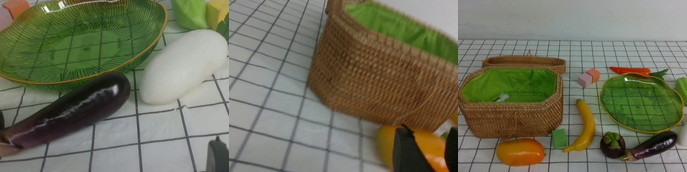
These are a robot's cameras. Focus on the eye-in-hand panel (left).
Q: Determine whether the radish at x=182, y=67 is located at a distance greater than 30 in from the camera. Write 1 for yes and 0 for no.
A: 0
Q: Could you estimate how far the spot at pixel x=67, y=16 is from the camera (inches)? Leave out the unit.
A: 19.7
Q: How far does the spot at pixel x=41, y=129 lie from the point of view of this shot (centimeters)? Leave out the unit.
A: 28.0
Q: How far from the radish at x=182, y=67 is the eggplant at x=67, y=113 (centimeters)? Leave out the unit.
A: 12.9
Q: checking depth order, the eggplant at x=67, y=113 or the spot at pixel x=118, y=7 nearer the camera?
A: eggplant at x=67, y=113
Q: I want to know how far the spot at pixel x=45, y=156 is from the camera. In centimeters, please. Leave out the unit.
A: 28.5
